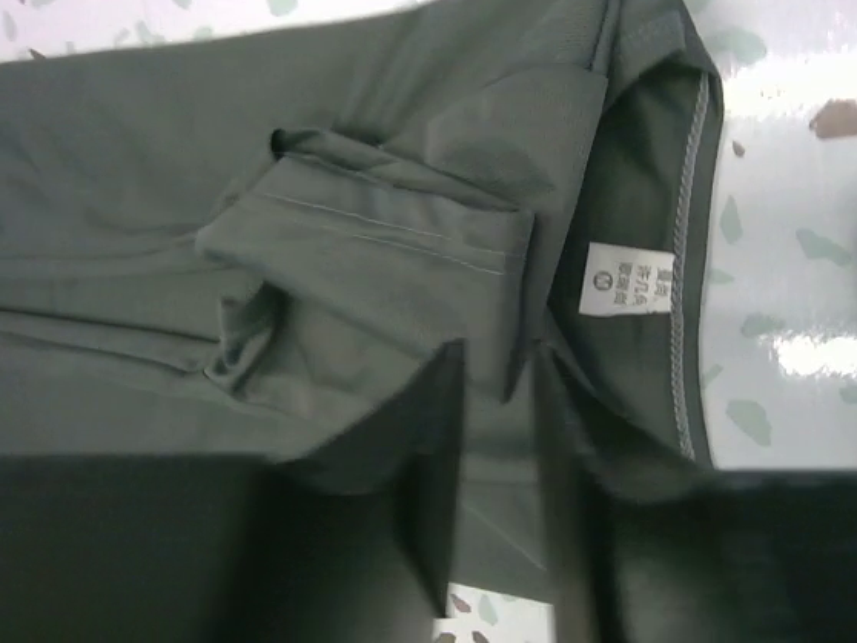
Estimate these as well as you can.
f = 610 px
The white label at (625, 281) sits 0.21 metres from the camera.
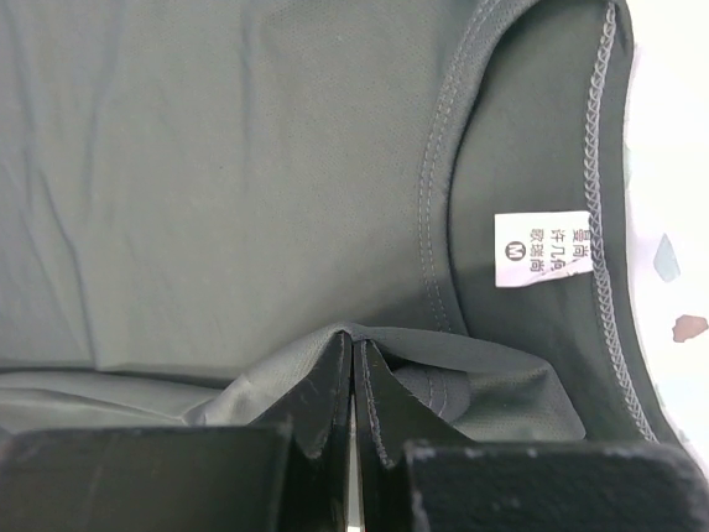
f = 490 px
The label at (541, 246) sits 0.17 metres from the camera.
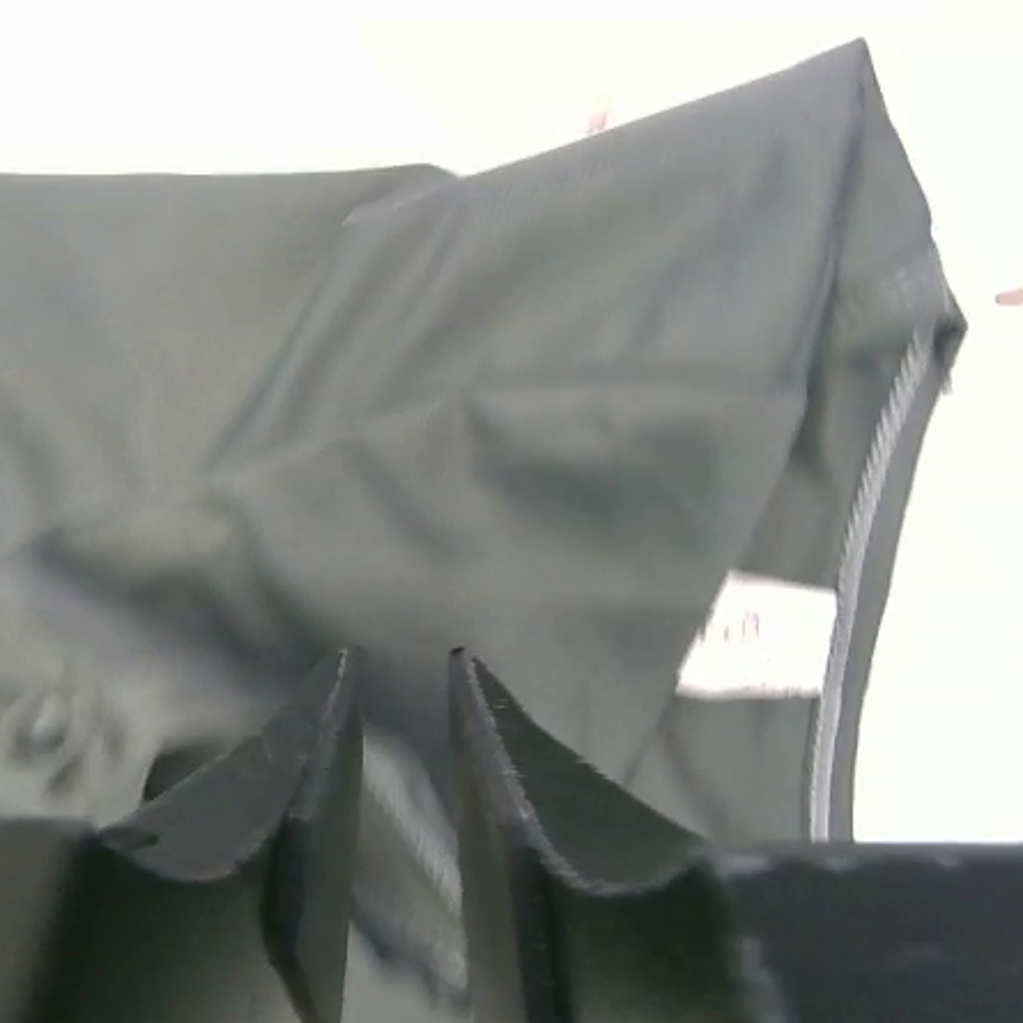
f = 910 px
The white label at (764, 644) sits 0.20 metres from the camera.
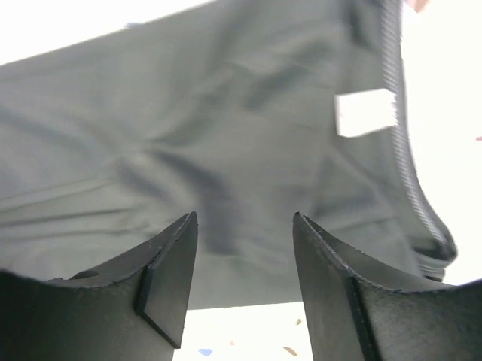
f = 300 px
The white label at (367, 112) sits 0.18 metres from the camera.
